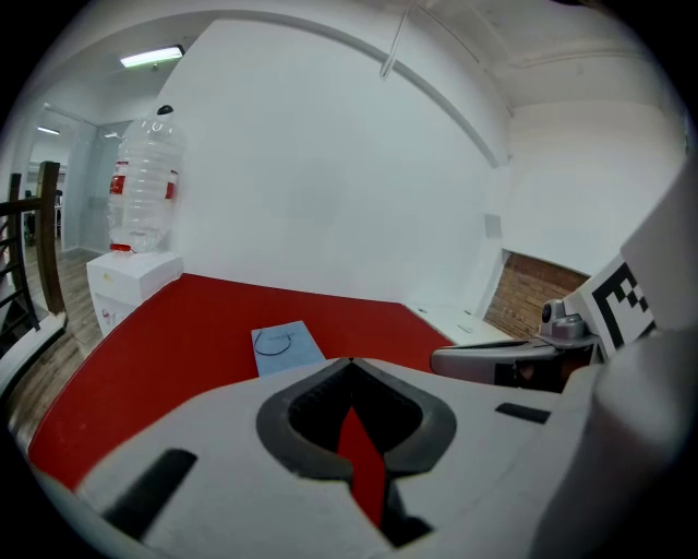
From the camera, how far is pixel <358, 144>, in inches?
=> 25.4
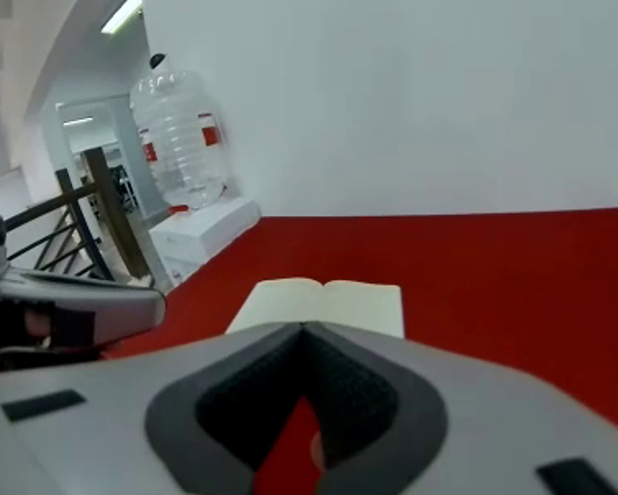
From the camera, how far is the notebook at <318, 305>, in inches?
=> 17.9
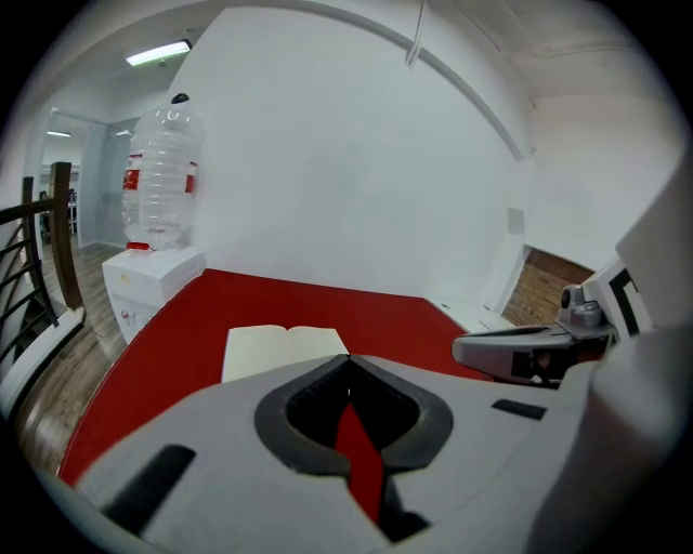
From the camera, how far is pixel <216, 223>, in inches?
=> 20.9
